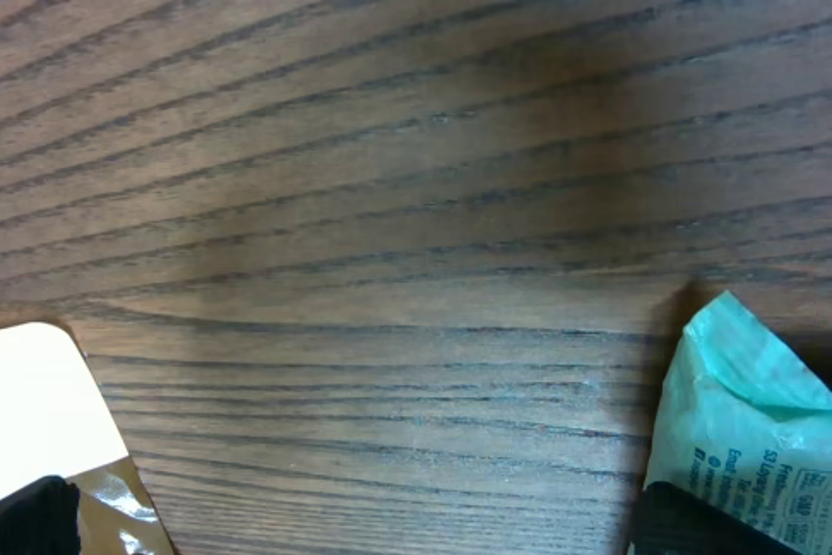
Prompt: What move do the gripper fingers need, in their own frame, to reach the packet @ x=798, y=454?
Response: Right 3 inches, up 1 inch, back 0 inches.

